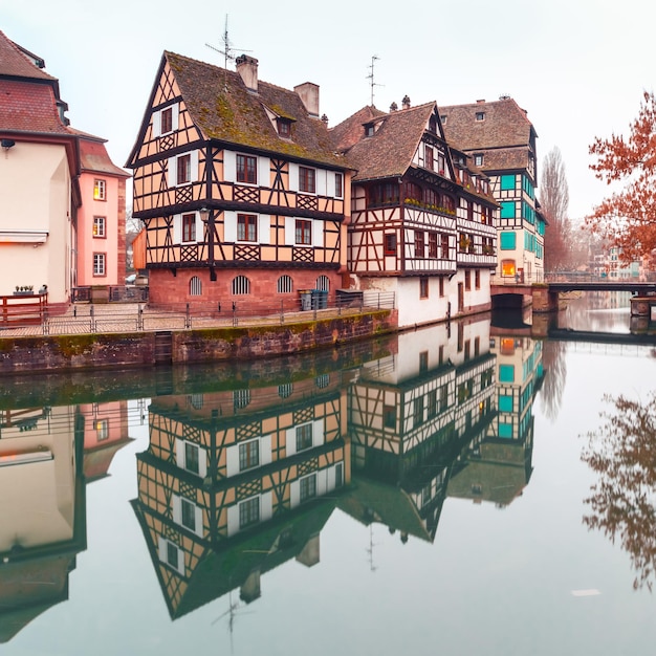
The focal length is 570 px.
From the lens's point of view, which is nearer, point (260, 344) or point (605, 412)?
point (605, 412)

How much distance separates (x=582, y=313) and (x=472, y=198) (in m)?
16.3

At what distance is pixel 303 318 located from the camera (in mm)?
24281

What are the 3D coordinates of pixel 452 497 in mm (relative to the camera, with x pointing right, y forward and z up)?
(2025, 9359, -2759)

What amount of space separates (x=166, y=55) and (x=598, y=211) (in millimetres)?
19734

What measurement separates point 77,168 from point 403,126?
16.9 metres

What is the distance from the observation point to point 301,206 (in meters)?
26.8

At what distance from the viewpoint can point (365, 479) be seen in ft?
33.9

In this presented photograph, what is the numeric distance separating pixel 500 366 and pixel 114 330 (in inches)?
554

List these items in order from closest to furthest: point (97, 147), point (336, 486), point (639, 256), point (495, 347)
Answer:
point (336, 486) → point (639, 256) → point (495, 347) → point (97, 147)

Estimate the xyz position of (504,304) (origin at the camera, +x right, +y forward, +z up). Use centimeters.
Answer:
(1603, 5212, 214)

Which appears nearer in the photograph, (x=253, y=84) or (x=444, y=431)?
(x=444, y=431)

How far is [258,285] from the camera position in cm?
2531

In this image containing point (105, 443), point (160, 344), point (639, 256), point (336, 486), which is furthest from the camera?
point (160, 344)

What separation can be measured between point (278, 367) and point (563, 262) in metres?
66.4

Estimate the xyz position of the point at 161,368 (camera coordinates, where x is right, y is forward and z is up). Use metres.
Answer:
(-5.43, 18.78, -1.32)

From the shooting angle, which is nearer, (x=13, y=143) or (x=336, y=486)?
(x=336, y=486)

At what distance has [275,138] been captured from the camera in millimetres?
25938

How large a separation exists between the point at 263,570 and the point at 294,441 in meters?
5.37

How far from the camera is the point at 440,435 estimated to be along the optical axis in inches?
513

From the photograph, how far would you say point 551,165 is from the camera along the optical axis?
71500 millimetres

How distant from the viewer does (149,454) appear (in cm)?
1125

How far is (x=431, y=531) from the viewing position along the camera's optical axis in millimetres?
8008
